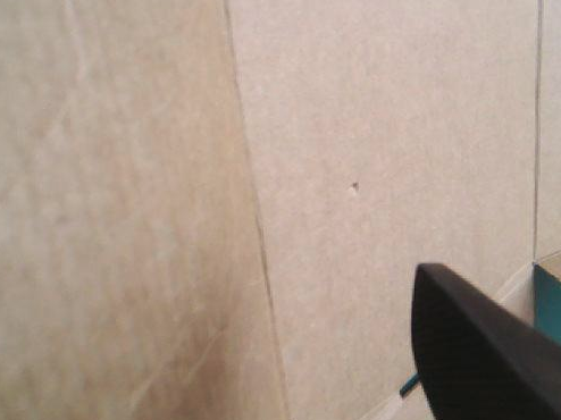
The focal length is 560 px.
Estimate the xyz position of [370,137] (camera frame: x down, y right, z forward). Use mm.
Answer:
(-22, 28, 174)

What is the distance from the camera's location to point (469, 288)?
0.349 ft

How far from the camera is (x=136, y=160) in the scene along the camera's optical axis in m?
0.117

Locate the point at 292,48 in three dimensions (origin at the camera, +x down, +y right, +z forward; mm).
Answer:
(-42, 3, 142)

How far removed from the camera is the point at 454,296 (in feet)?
0.335

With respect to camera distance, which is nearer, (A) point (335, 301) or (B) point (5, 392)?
(B) point (5, 392)

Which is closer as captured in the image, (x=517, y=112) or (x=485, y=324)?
(x=485, y=324)

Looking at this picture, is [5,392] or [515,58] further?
[515,58]

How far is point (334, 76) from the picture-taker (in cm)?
15.6

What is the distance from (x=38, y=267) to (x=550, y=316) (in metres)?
0.263

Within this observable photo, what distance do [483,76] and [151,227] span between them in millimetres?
149

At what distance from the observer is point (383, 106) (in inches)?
6.87

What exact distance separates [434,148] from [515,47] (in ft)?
0.208

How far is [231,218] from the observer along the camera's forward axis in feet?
0.461

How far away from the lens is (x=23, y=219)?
10.3 centimetres

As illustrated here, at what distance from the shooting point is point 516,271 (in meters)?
0.278

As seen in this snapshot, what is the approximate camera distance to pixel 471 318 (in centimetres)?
9.5

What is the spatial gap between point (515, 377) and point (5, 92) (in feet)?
0.301

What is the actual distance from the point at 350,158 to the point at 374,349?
7.4cm

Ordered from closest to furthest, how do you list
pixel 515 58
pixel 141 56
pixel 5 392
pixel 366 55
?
pixel 5 392 < pixel 141 56 < pixel 366 55 < pixel 515 58

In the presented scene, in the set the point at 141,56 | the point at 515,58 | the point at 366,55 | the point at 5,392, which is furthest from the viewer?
the point at 515,58

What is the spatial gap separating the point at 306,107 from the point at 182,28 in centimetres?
4.5

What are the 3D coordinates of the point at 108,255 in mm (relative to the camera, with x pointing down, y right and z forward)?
(10, -36, 118)
